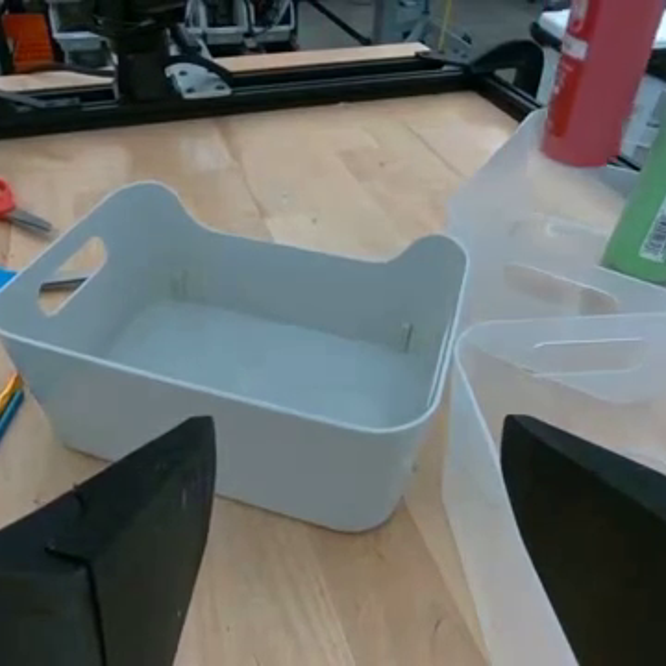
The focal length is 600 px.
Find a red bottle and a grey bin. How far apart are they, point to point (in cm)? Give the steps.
Red bottle: pixel (604, 74), depth ≈ 34.5 cm
Grey bin: pixel (241, 352), depth ≈ 34.9 cm
Gap across the image ≈ 26.4 cm
Depth gap = 34.9 - 34.5 = 0.4 cm
Straight-line distance = sqrt(gap across the image^2 + depth gap^2) = sqrt(26.4^2 + 0.4^2) = 26.4 cm
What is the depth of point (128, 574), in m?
0.067
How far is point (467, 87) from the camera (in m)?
0.671
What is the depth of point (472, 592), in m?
0.244
